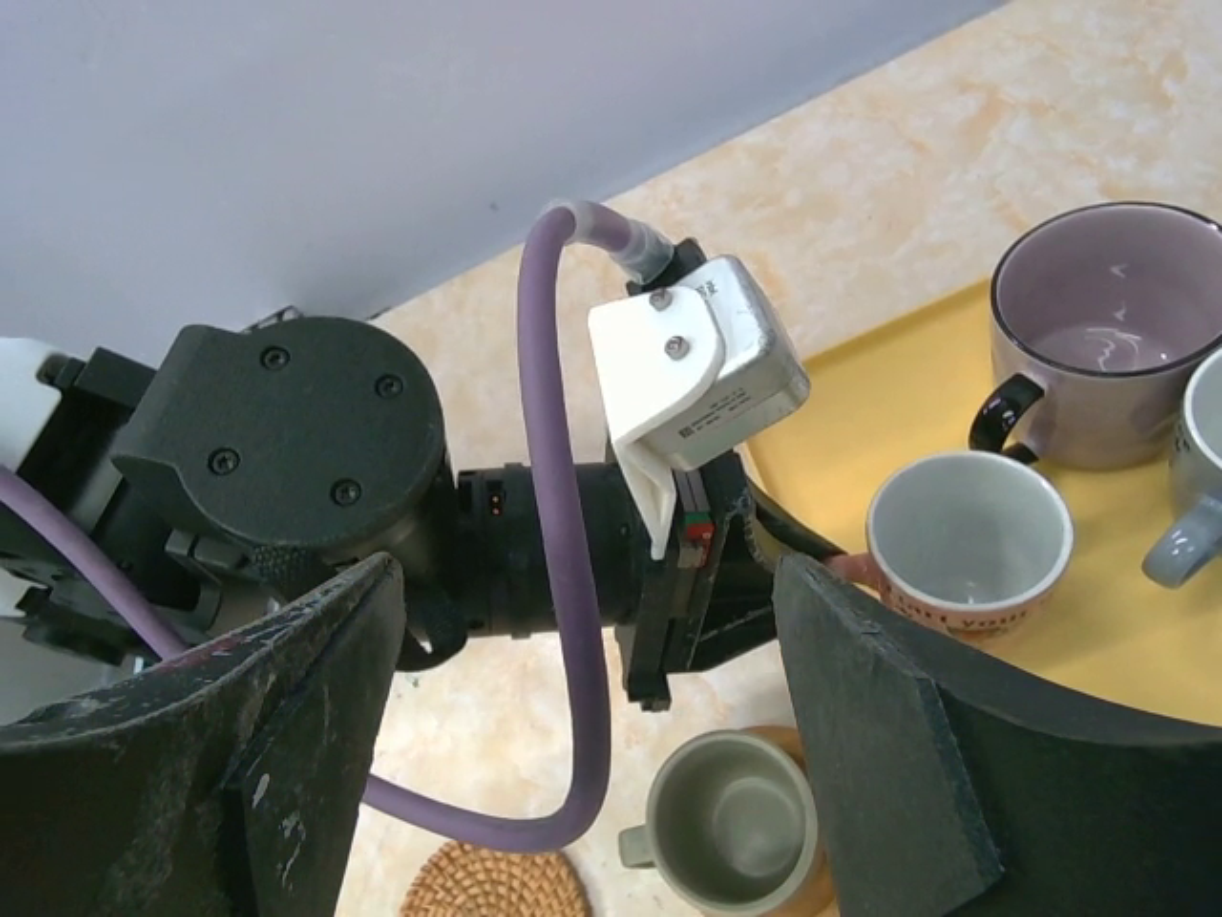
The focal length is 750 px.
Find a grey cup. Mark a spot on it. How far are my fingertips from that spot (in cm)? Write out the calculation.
Where the fingertips would meet: pixel (592, 566), depth ≈ 14.9 cm
Grey cup: pixel (1110, 291), depth ≈ 33.9 cm
Ahead = object depth - fingertip depth = 33.9 - 14.9 = 19.0 cm
Right of the fingertips ≈ 23.2 cm
Down from the fingertips ≈ -10.0 cm
Total distance = sqrt(ahead^2 + right^2 + down^2) = sqrt(19.0^2 + 23.2^2 + (-10.0)^2) = 31.6 cm
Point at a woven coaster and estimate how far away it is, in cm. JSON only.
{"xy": [464, 879], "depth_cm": 36.9}
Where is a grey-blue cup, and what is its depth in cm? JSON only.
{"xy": [1190, 543], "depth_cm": 25.9}
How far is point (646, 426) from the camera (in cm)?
17.7
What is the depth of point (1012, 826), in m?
0.064
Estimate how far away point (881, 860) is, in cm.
9.4
